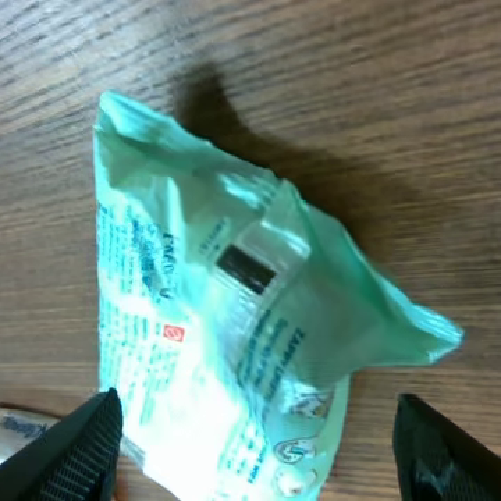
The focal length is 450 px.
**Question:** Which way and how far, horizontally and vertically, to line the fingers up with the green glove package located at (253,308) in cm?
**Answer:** To line the gripper up with the green glove package located at (253,308), it should move 0.0 cm to the left and 2.6 cm up.

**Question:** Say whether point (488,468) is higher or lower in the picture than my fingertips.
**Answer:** In the picture, point (488,468) appears lower than the fingertips.

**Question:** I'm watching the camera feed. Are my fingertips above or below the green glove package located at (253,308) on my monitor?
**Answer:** The fingertips appear below the green glove package located at (253,308) in the photo.

